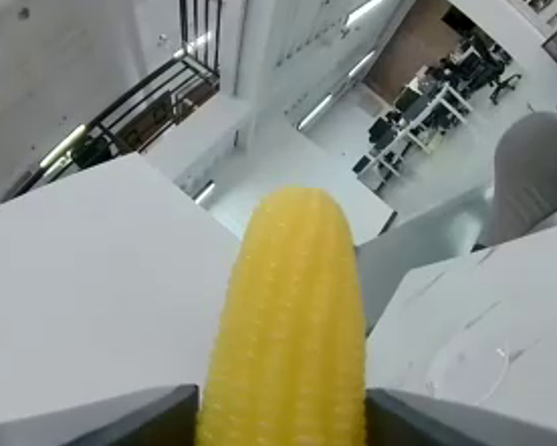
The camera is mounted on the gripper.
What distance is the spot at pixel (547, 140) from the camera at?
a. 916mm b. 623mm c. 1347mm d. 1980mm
b
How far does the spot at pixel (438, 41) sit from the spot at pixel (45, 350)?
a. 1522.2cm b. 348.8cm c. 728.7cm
c
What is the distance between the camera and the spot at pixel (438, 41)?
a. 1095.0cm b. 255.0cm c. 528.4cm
c
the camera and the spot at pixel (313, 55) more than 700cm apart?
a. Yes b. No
b
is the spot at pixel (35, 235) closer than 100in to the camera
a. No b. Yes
b
